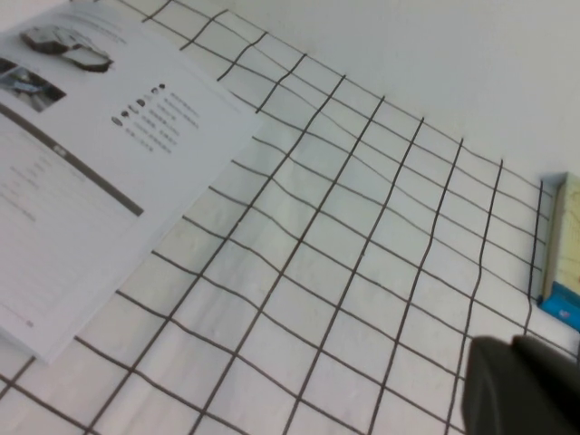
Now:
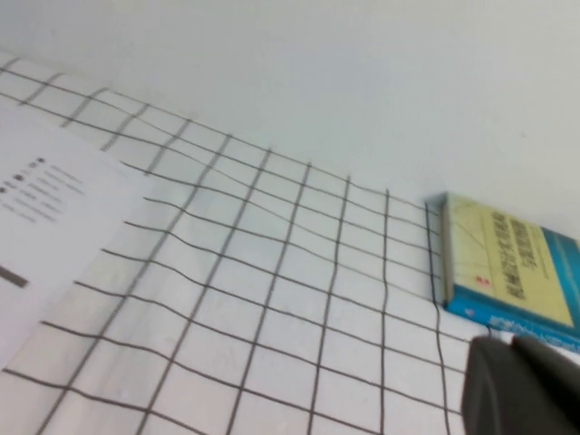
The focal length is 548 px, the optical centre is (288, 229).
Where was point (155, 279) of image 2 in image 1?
[254, 226]
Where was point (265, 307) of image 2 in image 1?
[354, 272]
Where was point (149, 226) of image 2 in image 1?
[253, 168]
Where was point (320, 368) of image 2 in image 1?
[398, 344]
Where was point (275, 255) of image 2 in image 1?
[372, 218]
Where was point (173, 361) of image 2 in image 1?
[262, 311]
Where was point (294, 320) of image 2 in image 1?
[381, 290]
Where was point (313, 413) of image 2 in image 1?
[384, 388]
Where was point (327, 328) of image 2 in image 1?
[411, 305]
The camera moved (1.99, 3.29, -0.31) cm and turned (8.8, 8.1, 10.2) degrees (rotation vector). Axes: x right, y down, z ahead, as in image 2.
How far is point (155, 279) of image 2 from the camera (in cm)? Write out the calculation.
Match in image 1: (254, 226)
Lens distortion: small
Corrected for the turn = (254, 226) rotated by (-8.8, -8.1, -10.2) degrees = (182, 325)
Disparity in y = 325 - 279 = 46 px
Pixels from centre = 325 - 229 = 96 px
Depth = (focal length · move down - pixels from centre · move ahead) / disparity = (548 · 3.29 - 96 · (-0.31)) / 46 = (1802.92 - (-29.76)) / 46 = 1832.68 / 46 = 39.8 cm
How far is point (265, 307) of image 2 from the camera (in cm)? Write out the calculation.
Match in image 1: (354, 272)
Lens distortion: small
Corrected for the turn = (354, 272) rotated by (-8.8, -8.1, -10.2) degrees = (291, 352)
Disparity in y = 352 - 307 = 45 px
Pixels from centre = 352 - 229 = 123 px
Depth = (focal length · move down - pixels from centre · move ahead) / disparity = (548 · 3.29 - 123 · (-0.31)) / 45 = (1802.92 - (-38.13)) / 45 = 1841.05 / 45 = 40.9 cm
